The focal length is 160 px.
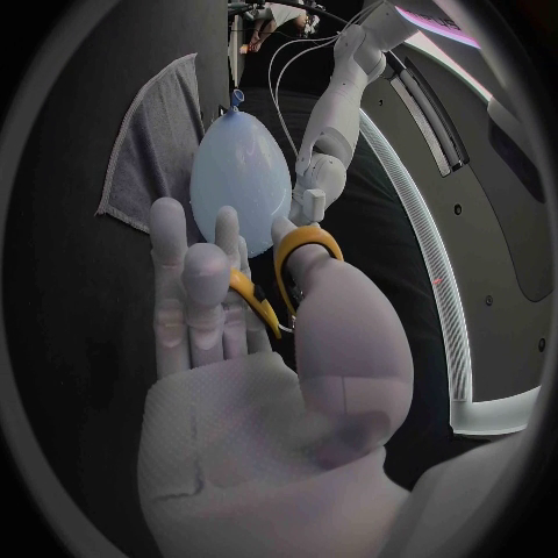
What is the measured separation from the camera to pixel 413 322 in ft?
2.790

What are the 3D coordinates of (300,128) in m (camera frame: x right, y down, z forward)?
(0.263, -1.237, 1.318)

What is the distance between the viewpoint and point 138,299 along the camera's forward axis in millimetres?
121

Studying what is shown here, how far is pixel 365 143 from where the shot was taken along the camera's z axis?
140.6 cm

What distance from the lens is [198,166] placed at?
176 mm

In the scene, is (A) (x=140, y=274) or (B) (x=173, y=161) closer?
(A) (x=140, y=274)

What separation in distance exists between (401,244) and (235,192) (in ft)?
4.551

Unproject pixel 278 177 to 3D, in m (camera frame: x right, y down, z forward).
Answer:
(0.005, -0.115, 0.205)

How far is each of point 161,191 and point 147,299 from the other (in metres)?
0.097

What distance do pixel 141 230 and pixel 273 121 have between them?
68.27 inches

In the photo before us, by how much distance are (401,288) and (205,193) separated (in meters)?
1.263

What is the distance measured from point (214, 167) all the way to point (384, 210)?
1.429 meters

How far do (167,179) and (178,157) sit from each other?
47mm

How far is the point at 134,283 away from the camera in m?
0.117

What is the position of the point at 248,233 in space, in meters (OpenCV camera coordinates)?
(-0.039, -0.053, 0.223)

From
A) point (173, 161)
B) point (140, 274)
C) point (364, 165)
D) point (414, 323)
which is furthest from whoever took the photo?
point (364, 165)

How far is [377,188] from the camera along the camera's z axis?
1.179 meters

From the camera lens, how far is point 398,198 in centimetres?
118.7

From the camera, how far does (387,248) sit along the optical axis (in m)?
1.006

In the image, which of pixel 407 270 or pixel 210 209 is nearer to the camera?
pixel 210 209

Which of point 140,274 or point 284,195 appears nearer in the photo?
point 140,274

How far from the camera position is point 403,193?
1131mm

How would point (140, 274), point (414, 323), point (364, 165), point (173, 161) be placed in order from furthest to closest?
1. point (364, 165)
2. point (414, 323)
3. point (173, 161)
4. point (140, 274)
